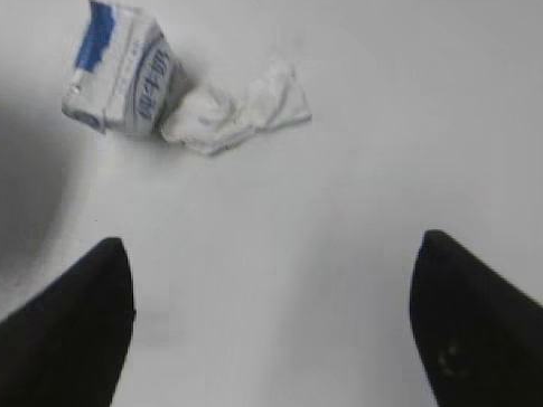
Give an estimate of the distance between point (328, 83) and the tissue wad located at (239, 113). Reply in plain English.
Straight-line distance, point (328, 83) to the tissue wad located at (239, 113): 7.3 cm.

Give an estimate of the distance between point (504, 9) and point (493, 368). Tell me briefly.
Straight-line distance, point (504, 9) to point (493, 368): 39.4 cm.

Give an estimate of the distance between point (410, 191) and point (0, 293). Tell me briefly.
Straight-line distance, point (410, 191) to point (0, 293): 30.1 cm.

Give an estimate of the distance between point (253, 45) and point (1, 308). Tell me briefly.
Straight-line distance, point (253, 45) to point (1, 308): 25.7 cm.

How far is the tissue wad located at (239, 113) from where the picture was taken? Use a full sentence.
Looking through the camera, the tissue wad located at (239, 113) is about 38.1 cm away.

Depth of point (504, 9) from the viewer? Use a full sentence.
From where the picture was taken, point (504, 9) is about 40.9 cm away.

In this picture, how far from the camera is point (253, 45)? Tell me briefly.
The image puts point (253, 45) at a depth of 39.8 cm.

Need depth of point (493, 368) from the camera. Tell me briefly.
From the lens, point (493, 368) is about 8.5 cm away.

